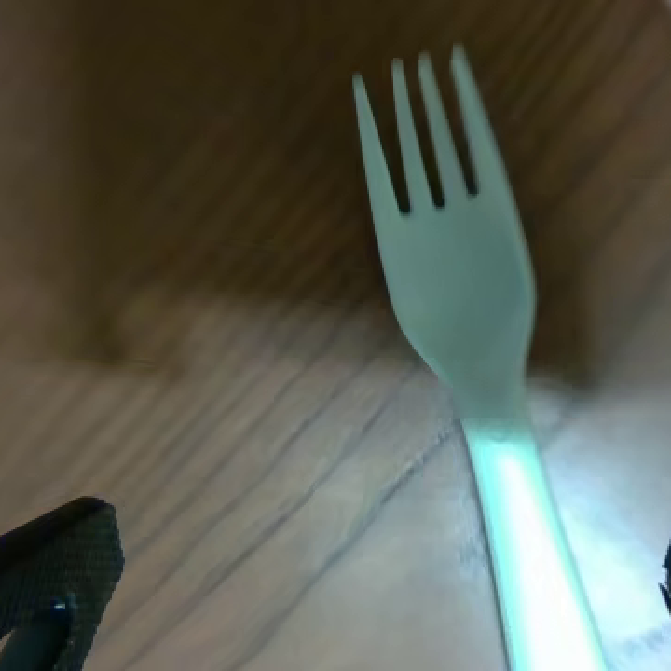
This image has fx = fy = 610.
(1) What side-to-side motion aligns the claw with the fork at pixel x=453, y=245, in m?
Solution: right by 0.012
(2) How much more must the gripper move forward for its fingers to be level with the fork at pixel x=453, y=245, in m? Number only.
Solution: 0.037
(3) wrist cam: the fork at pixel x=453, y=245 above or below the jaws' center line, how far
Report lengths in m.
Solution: up by 0.039
